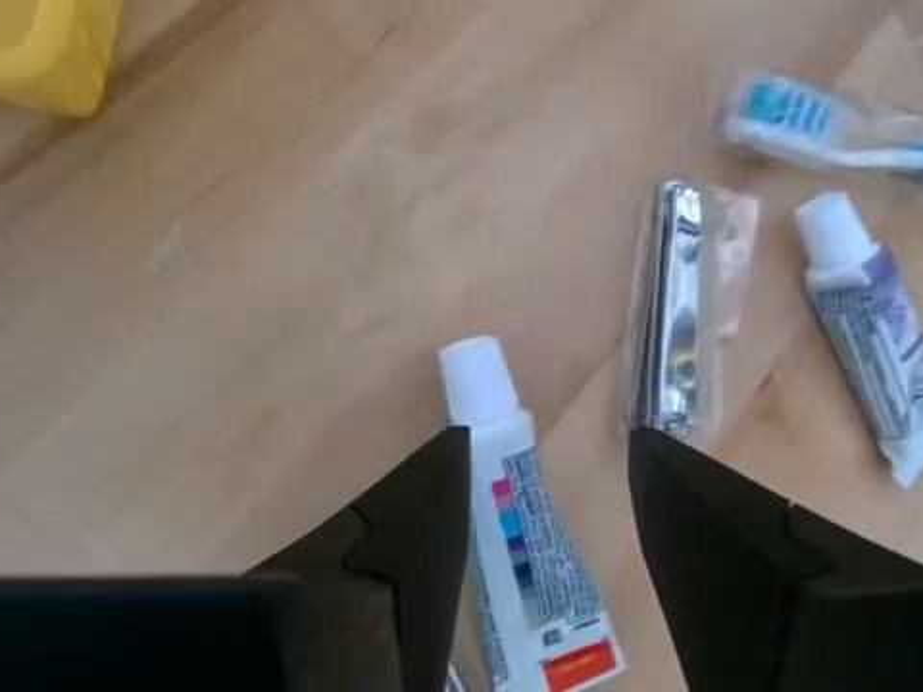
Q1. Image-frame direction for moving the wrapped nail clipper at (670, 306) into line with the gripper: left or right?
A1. Left.

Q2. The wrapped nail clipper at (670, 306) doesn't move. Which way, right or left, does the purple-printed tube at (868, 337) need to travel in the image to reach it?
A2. Left.

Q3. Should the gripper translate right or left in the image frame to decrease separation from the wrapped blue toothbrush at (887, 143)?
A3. Right.

